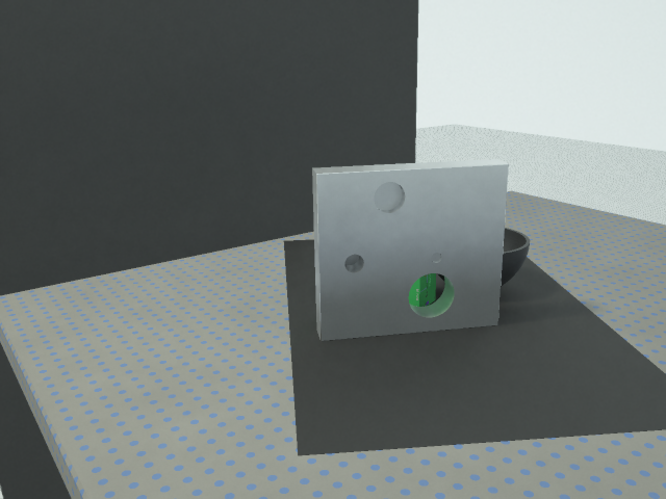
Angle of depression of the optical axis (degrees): 18°
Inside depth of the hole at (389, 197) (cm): 0.8 centimeters
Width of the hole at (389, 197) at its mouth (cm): 2.3 centimeters
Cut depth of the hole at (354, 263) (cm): 1.8 centimeters
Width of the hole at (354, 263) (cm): 1.5 centimeters
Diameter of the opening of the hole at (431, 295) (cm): 3.7 centimeters
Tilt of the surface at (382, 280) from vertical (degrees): 0°
